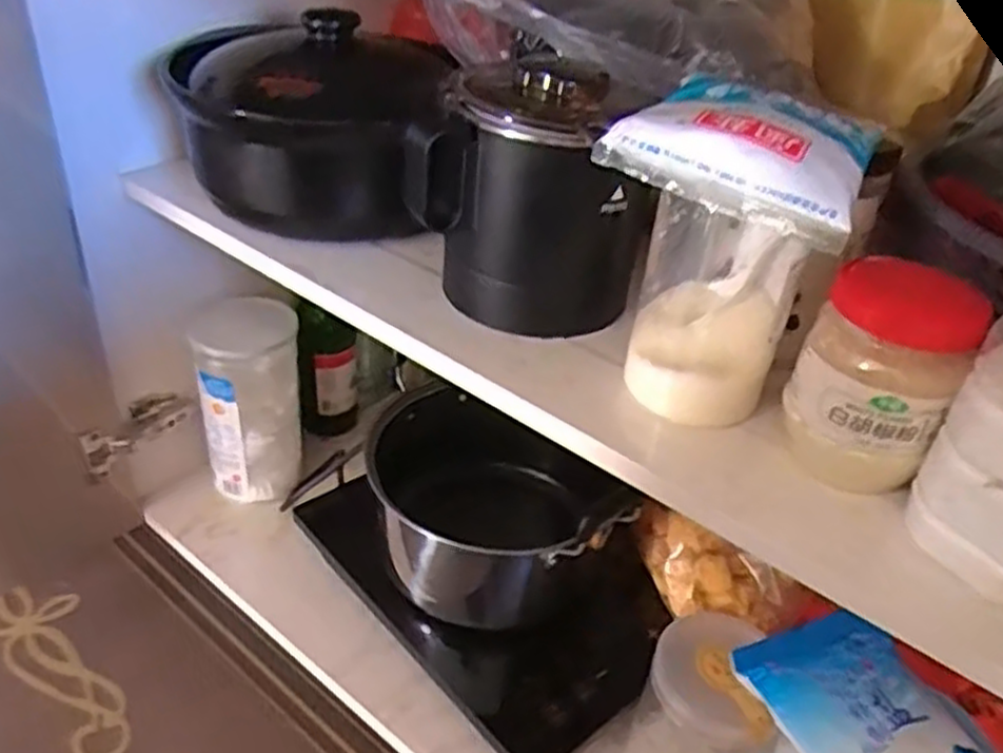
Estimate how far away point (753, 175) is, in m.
0.382
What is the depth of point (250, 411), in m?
0.811
